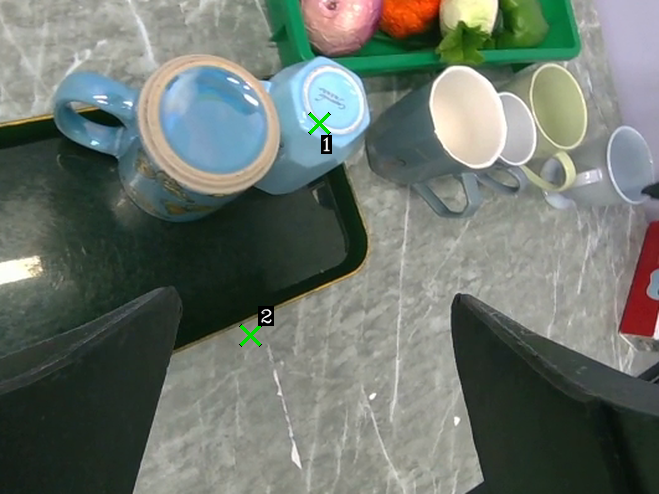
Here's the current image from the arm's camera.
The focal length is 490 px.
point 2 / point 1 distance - 18.4 cm
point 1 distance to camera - 31.6 cm
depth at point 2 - 39.9 cm
